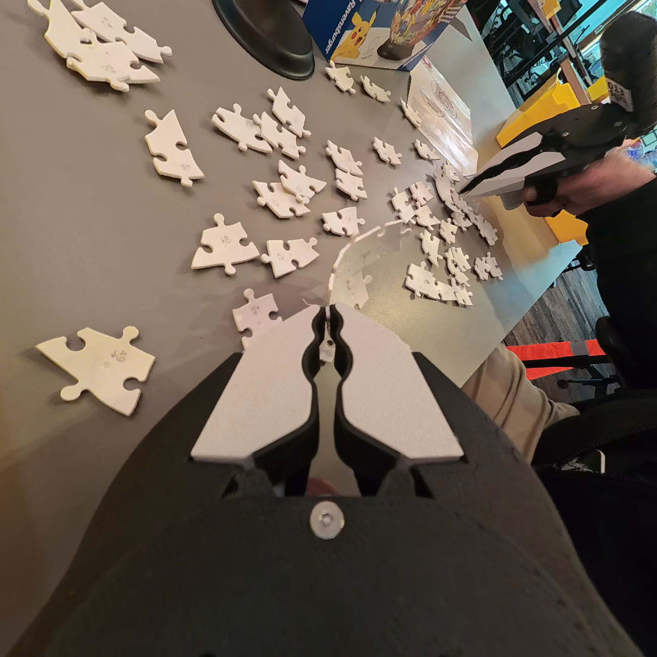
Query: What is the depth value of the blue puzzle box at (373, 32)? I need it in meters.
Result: Around 0.275 m.
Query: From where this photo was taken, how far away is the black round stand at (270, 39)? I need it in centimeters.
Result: Looks like 21.4 cm.
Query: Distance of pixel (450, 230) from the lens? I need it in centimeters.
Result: The depth is 31.7 cm.
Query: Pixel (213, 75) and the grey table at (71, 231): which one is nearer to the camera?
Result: Closer: the grey table at (71, 231)
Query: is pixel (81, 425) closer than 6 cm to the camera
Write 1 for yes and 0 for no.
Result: 0
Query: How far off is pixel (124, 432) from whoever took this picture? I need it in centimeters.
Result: Roughly 11.3 cm from the viewpoint.
